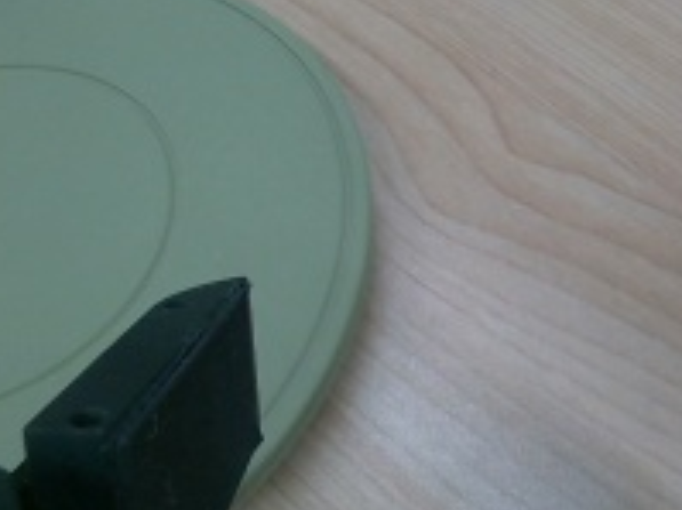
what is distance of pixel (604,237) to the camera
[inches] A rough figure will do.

The camera is 6 inches from pixel (604,237).

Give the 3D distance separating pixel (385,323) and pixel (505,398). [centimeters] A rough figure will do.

I get 3 centimeters.

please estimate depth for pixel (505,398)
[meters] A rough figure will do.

About 0.14 meters from the camera.

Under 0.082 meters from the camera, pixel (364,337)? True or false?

False

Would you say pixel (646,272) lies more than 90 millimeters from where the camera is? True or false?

True

